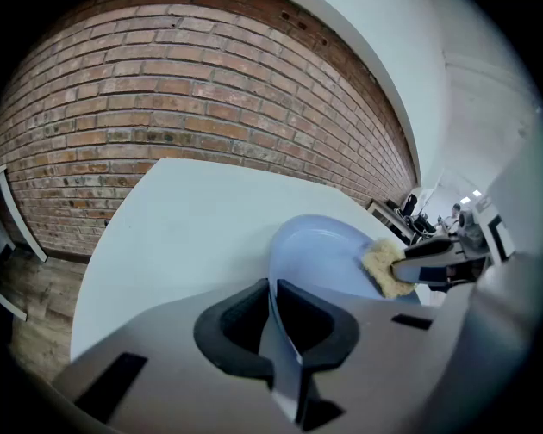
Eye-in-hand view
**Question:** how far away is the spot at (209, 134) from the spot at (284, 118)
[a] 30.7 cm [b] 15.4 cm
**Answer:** a

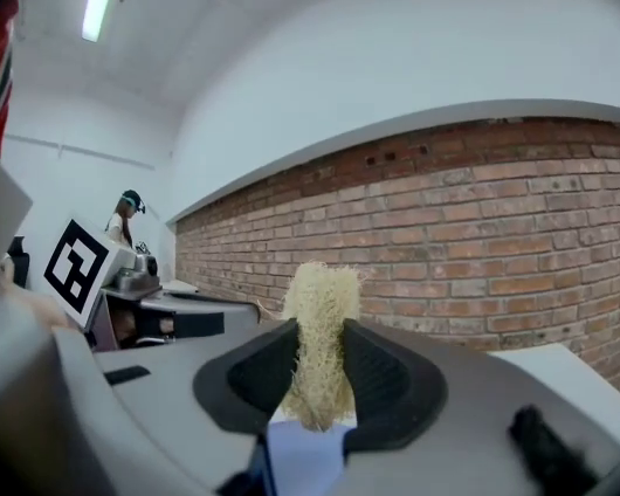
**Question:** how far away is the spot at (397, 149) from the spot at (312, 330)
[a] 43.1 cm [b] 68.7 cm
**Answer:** b

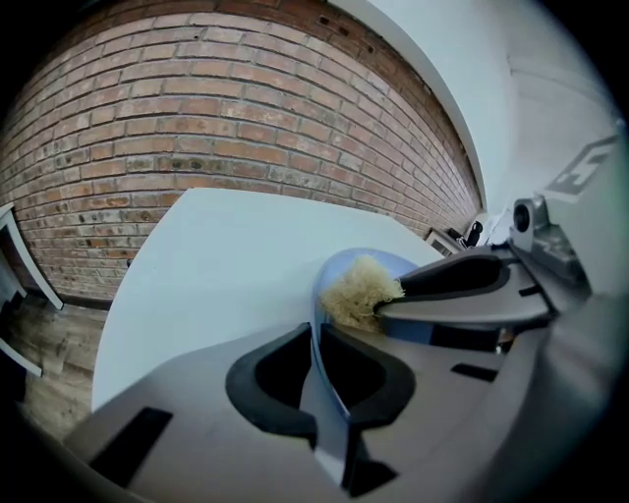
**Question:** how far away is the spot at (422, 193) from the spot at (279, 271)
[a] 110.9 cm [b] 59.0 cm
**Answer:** a

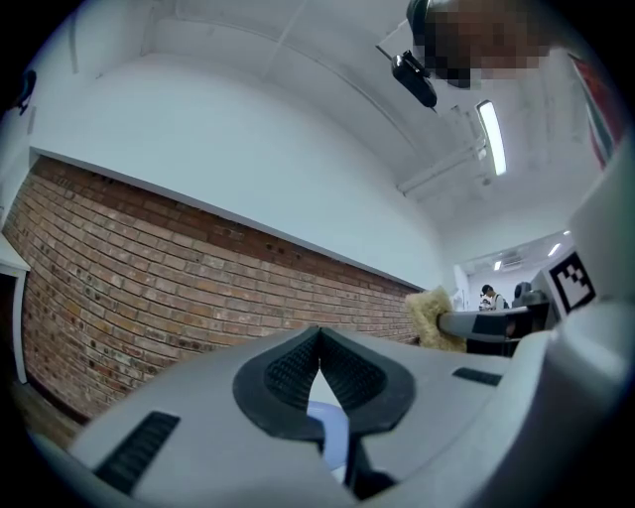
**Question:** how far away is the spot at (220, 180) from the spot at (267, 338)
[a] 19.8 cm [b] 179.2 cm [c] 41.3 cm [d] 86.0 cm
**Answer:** d

